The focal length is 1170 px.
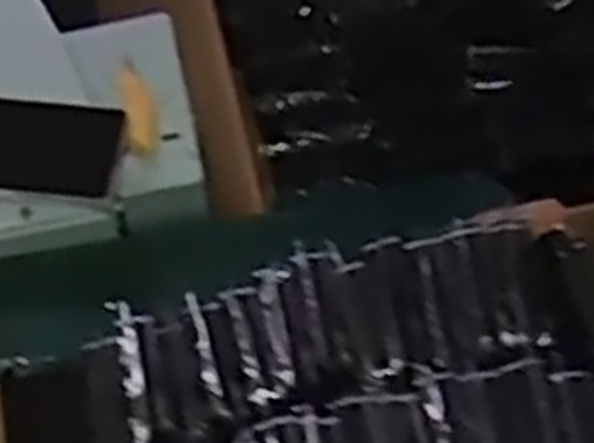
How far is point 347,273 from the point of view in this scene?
0.702m

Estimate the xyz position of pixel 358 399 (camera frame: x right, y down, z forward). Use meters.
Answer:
(0.034, 0.100, 0.667)

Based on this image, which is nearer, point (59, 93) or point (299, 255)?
point (299, 255)

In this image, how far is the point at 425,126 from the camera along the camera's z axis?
3.332 ft

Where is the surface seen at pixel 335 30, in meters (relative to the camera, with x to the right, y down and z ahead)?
(0.034, -0.174, 1.077)

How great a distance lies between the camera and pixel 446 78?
104.3 cm

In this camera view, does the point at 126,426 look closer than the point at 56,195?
Yes

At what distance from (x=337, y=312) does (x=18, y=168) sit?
0.812 feet

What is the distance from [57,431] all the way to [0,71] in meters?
0.298

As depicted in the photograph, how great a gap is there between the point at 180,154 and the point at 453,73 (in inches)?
12.98

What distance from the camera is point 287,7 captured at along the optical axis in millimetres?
1083

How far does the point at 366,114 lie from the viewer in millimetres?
1028

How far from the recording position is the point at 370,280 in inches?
27.50

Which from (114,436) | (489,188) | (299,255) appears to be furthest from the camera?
(489,188)

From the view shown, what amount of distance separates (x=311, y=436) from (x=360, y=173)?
1.239 feet

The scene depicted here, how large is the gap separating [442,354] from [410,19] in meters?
0.471

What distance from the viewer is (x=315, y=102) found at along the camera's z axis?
104.6cm

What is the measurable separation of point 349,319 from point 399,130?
1.182 ft

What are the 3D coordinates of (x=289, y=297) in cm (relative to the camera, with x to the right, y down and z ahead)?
(-0.5, 4.5, 69.5)

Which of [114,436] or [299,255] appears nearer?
[114,436]

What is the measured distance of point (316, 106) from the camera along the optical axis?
41.08 inches

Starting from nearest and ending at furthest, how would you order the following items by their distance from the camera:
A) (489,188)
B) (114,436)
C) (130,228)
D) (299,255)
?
(114,436) < (299,255) < (130,228) < (489,188)

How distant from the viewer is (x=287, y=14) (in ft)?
3.555
